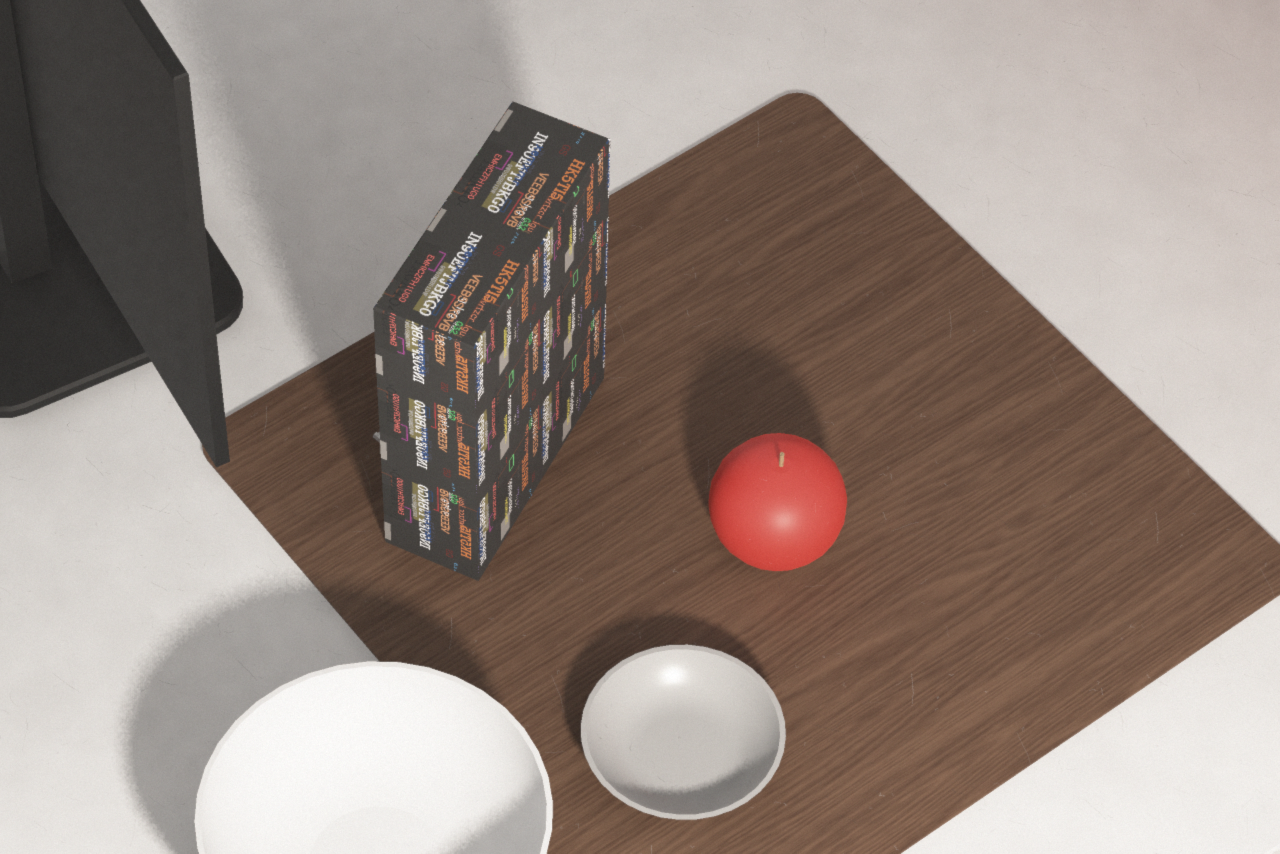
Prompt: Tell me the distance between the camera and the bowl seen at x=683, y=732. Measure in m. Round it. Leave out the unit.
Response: 2.1

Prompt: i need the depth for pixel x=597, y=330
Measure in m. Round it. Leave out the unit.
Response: 2.1

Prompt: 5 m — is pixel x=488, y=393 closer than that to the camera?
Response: Yes.

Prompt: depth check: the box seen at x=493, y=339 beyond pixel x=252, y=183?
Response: No.

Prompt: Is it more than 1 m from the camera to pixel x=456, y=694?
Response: Yes.

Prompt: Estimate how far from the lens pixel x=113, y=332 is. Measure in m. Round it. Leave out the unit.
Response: 2.2

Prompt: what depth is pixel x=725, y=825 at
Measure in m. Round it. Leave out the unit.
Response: 2.0

